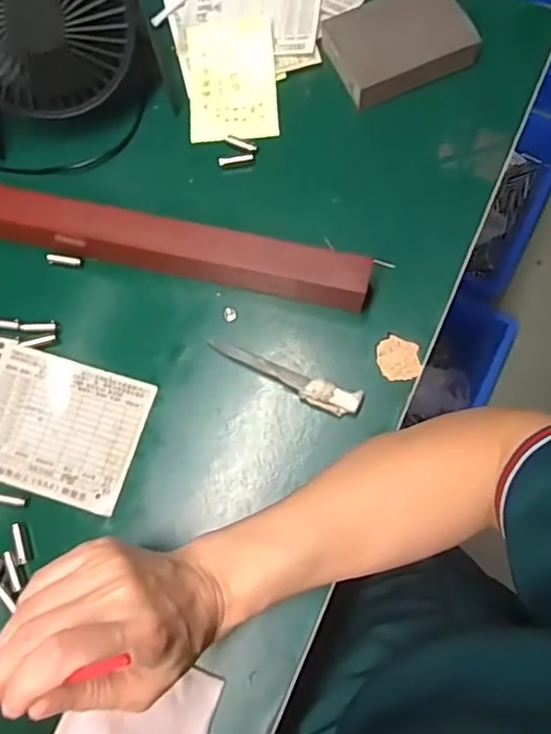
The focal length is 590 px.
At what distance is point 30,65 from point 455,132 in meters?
0.307

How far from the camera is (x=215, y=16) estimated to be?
468mm

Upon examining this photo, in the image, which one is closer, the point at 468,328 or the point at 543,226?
the point at 468,328

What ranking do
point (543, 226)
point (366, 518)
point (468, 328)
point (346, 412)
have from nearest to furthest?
1. point (366, 518)
2. point (346, 412)
3. point (468, 328)
4. point (543, 226)

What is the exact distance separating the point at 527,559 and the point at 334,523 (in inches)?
3.81

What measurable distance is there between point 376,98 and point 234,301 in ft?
0.613

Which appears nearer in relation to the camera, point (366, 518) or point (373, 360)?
point (366, 518)

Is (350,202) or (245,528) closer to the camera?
(245,528)

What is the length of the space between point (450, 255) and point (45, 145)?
325 mm

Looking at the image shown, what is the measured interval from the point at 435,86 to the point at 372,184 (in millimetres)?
102

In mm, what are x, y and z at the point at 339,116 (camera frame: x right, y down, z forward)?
(49, -191, 448)

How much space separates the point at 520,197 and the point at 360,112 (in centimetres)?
96.2

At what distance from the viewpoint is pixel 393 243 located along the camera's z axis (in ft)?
1.380

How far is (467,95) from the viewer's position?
45.2 centimetres

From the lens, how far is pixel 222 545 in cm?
32.2

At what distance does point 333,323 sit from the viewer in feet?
1.319

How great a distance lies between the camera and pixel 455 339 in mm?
1150

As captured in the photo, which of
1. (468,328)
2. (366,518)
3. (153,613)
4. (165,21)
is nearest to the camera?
(153,613)

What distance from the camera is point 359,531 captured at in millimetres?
323

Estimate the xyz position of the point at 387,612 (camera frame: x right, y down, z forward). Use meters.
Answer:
(0.089, 0.196, 0.468)

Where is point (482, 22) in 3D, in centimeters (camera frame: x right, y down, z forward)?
(16.4, -27.2, 46.4)

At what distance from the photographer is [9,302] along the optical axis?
0.413 meters

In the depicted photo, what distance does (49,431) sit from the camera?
0.392 m
